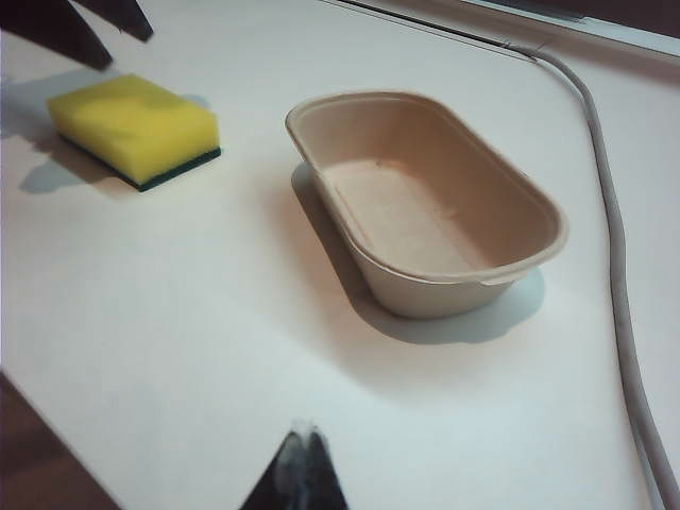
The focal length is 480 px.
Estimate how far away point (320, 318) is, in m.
0.248
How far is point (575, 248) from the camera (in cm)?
30.3
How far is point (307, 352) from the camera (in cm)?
23.2
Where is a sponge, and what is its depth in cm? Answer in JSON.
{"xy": [133, 121], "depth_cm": 32.6}
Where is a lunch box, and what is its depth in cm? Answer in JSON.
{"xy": [425, 292], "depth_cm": 22.0}
